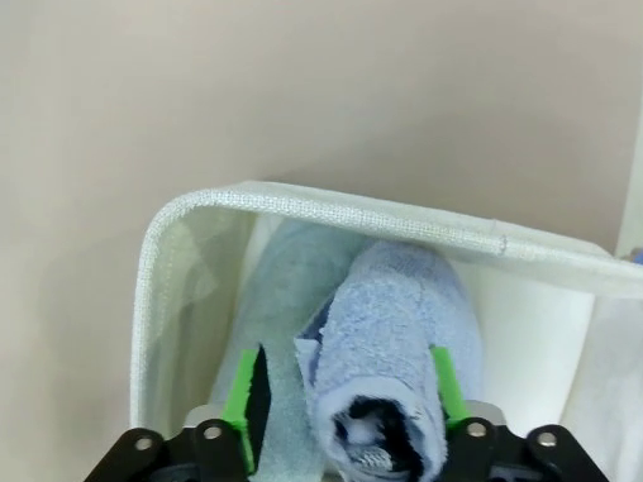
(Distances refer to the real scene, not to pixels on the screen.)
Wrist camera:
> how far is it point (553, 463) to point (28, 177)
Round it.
approximately 39 cm
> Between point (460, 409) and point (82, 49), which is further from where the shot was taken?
point (82, 49)
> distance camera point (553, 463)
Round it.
approximately 8 cm
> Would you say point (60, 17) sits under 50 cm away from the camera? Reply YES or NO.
YES
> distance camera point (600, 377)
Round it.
approximately 26 cm
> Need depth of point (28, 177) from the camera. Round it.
approximately 32 cm
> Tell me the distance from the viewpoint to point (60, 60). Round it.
approximately 31 cm
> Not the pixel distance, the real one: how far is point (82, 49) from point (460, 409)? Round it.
approximately 35 cm
